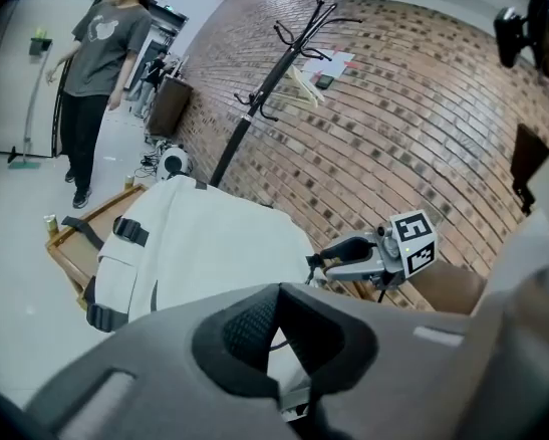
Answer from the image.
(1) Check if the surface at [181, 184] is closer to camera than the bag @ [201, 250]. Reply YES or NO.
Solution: NO
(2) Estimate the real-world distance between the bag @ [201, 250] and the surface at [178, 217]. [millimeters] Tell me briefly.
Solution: The Euclidean distance from the bag @ [201, 250] to the surface at [178, 217] measures 70mm.
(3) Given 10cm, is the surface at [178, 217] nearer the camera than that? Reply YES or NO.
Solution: NO
